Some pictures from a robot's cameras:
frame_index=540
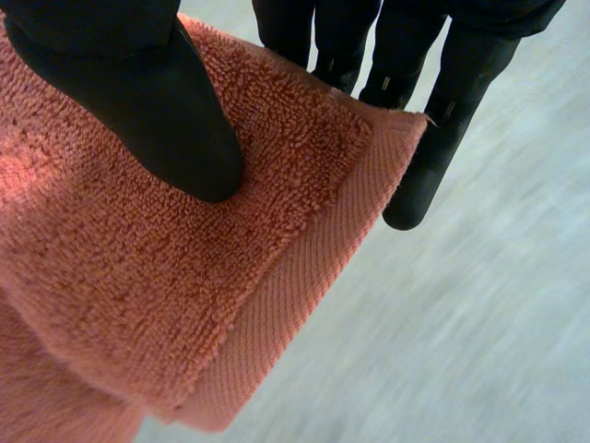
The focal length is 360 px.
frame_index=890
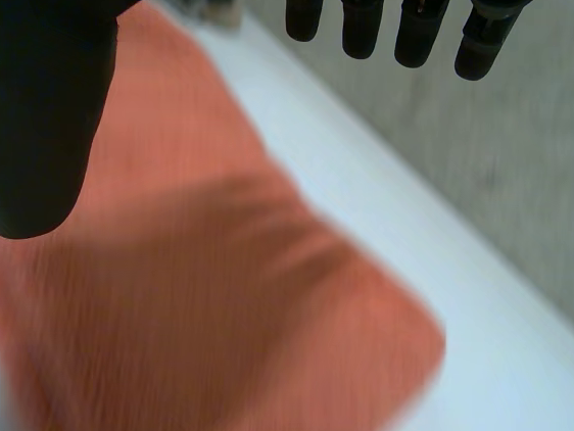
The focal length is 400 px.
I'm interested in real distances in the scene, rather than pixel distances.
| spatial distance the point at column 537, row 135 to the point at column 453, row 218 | 164 millimeters |
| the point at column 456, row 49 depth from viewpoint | 606 millimeters |
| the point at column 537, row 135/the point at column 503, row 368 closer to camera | the point at column 503, row 368 |
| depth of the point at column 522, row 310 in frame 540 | 627 millimeters |
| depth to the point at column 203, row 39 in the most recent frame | 496 millimeters |
